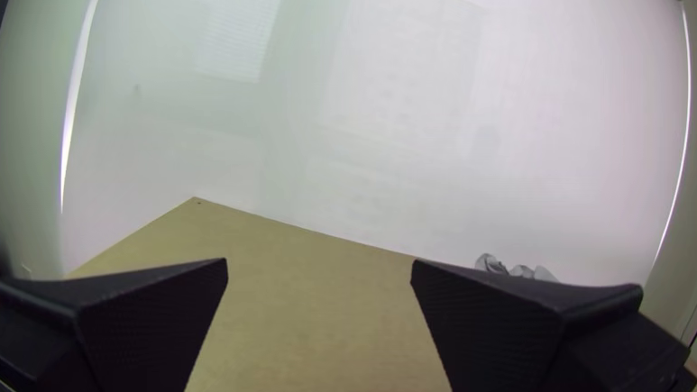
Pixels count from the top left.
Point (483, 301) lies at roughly 0.068 meters from the camera.
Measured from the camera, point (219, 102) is 0.528 meters away.
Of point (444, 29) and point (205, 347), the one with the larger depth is point (444, 29).
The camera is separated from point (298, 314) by 0.325 meters.
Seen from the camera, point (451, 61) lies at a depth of 0.536 meters.
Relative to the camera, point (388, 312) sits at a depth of 0.380 meters.
